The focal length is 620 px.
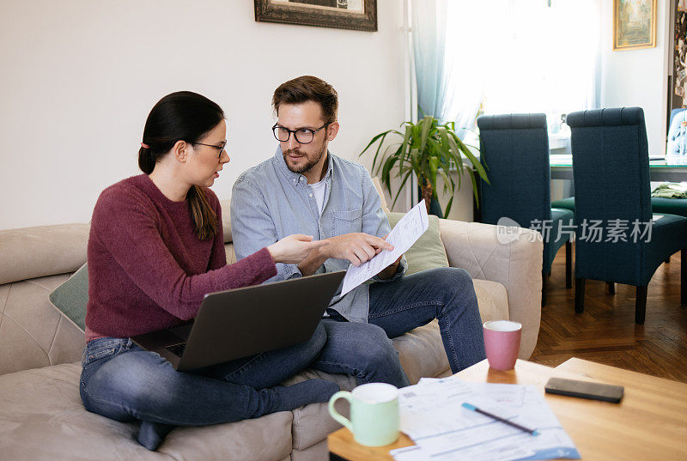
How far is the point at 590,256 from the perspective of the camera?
3002 millimetres

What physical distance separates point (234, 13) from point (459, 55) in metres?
1.76

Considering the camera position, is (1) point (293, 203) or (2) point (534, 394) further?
(1) point (293, 203)

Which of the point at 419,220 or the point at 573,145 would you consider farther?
the point at 573,145

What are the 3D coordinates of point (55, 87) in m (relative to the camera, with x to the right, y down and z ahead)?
(-0.97, -0.48, 2.09)

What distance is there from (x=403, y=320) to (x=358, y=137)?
158 cm

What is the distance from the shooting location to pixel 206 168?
1.49 meters

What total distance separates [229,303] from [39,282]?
96 centimetres

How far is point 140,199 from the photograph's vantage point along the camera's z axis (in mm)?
1396

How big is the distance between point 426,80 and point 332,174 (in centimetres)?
177

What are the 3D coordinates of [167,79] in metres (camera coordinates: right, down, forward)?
(-0.67, -0.57, 2.36)

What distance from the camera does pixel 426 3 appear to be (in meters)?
3.39

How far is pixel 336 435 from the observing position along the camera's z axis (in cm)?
102

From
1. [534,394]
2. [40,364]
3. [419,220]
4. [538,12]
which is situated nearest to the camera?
[534,394]

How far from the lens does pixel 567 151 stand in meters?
5.09

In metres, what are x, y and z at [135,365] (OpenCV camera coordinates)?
(-0.43, 0.28, 1.29)

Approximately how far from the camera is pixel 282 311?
4.25 feet

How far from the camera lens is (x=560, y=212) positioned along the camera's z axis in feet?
11.1

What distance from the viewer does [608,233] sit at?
291cm

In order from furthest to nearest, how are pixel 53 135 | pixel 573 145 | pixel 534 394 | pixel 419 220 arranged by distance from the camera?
1. pixel 573 145
2. pixel 53 135
3. pixel 419 220
4. pixel 534 394

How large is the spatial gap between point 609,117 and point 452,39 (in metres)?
1.31

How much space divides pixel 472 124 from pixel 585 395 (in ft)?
9.90

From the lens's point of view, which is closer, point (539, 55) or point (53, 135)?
point (53, 135)
